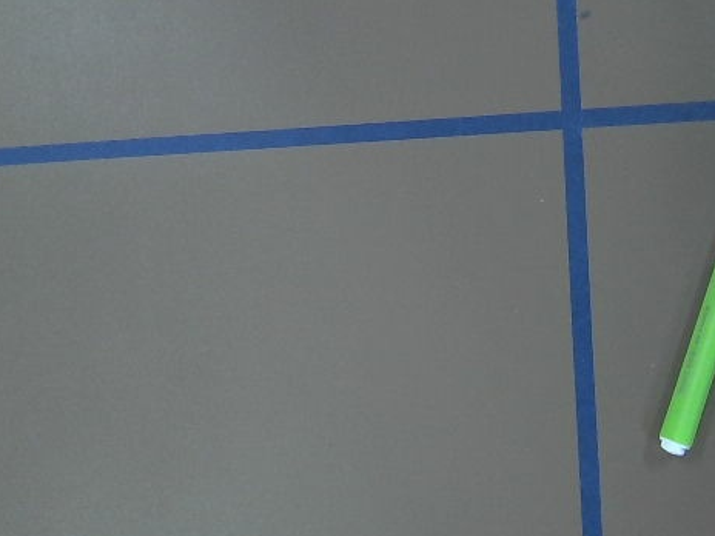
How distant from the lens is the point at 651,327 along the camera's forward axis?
0.363 m

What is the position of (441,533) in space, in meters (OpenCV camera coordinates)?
(0.044, 0.141, 0.373)

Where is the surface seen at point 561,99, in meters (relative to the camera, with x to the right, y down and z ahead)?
(0.108, -0.089, 0.376)

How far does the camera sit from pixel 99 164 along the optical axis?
1.353 feet

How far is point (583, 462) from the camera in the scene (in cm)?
36.5

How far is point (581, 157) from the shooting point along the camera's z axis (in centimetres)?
37.3

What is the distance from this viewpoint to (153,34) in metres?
0.412

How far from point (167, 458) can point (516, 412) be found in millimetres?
193

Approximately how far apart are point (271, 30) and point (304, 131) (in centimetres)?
6.0

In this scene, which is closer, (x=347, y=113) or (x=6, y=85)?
(x=347, y=113)

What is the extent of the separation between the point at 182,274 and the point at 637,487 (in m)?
0.268

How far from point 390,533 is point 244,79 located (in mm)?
260

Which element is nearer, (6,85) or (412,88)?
(412,88)

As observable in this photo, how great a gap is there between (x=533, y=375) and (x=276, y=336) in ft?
0.458

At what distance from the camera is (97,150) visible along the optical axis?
412 mm

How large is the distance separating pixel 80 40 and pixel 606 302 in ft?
1.072

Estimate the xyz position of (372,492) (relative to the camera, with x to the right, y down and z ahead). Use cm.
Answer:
(0.8, 12.0, 38.0)

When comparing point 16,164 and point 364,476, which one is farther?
point 16,164

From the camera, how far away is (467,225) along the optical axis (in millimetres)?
380

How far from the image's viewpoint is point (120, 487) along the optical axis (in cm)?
40.1

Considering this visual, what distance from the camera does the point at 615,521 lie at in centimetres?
36.1
